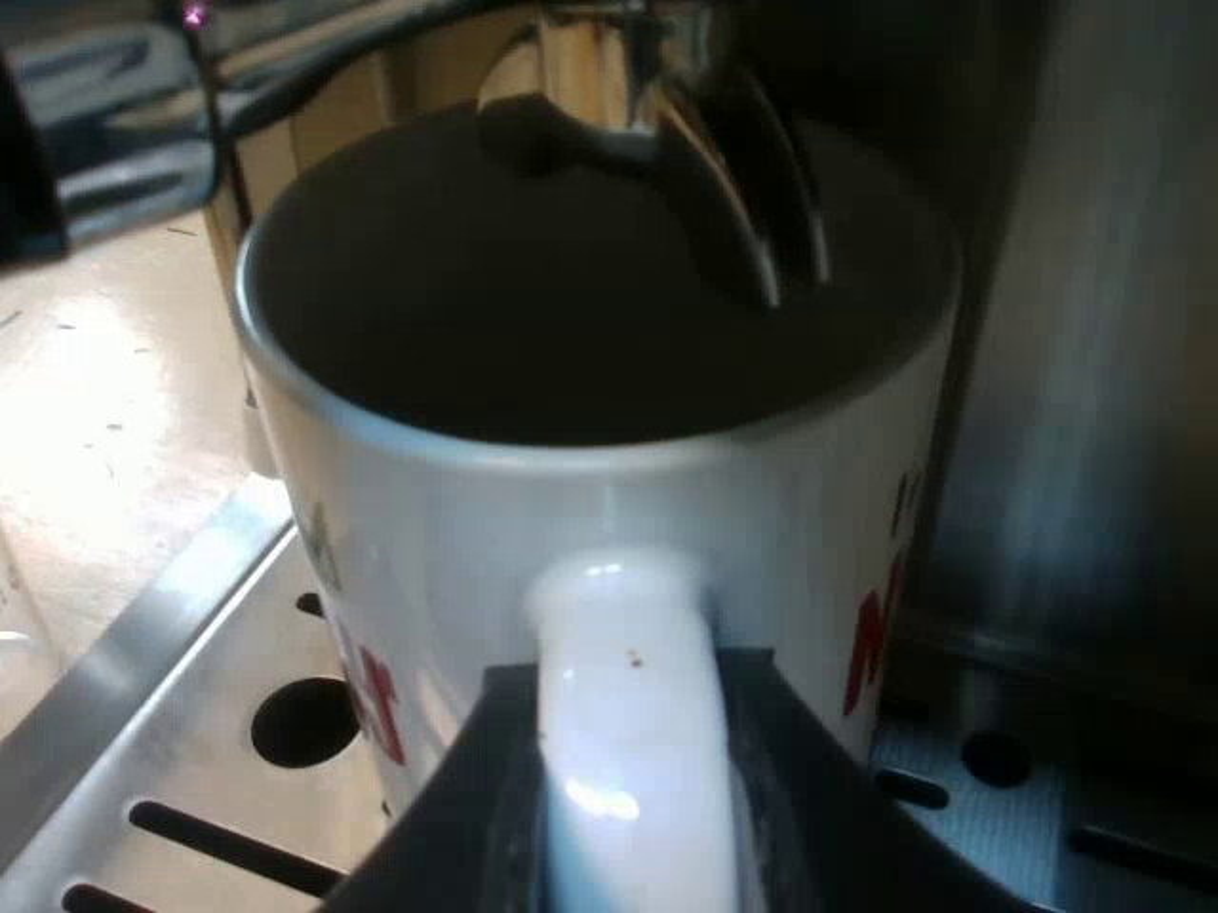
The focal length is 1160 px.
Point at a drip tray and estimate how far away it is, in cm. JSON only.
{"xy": [187, 775], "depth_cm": 19.3}
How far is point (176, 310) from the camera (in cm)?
39.4
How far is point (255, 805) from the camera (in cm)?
18.8
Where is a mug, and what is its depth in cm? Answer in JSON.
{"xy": [606, 565], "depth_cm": 10.9}
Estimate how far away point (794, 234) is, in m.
0.118
